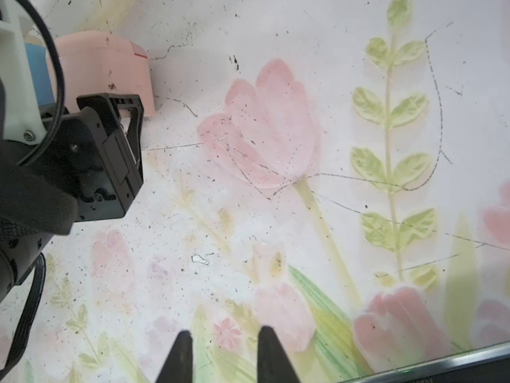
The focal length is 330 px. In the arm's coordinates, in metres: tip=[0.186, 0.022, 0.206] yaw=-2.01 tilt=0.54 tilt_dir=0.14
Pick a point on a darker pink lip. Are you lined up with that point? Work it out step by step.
Darker pink lip: at (137, 52)
Spot straight below the gripper: (293, 222)
Gap right in the picture ≈ -0.134 m
Gap up in the picture ≈ 0.138 m
Picture right, in the arm's axes = (cos(yaw), sin(yaw)) = (cos(-2.01), sin(-2.01)) = (-0.425, -0.905)
Picture up, in the arm's axes = (-sin(yaw), cos(yaw)) = (0.905, -0.425)
Move = gap right × picture right + gap up × picture up = -0.134 × (-0.425, -0.905) + 0.138 × (0.905, -0.425) = (0.182, 0.063) m
Target = tip + move = (0.186, 0.022) + (0.182, 0.063) = (0.368, 0.085) m
Length of the move = √(0.182² + 0.063²) = 0.193 m
Lined up (within 0.02 m)? 0.193 ≥ 0.02, so no
